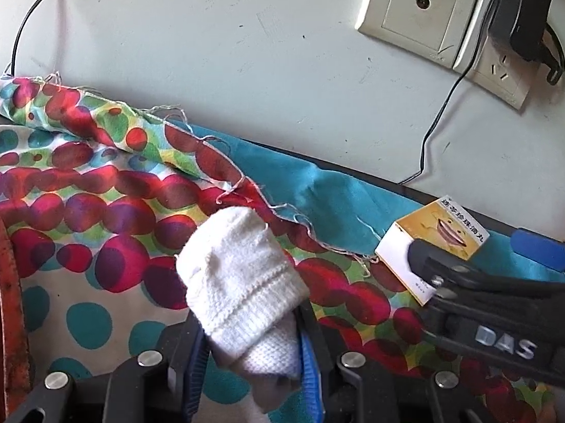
If the arm reached for the image centre instead of the dotted cloth at column 92, row 220, which way would it need to shift to reach the dotted cloth at column 92, row 220, right or left?
Left
Because of the dotted cloth at column 92, row 220, which side of the frame is the risky lane, left or right?
Left
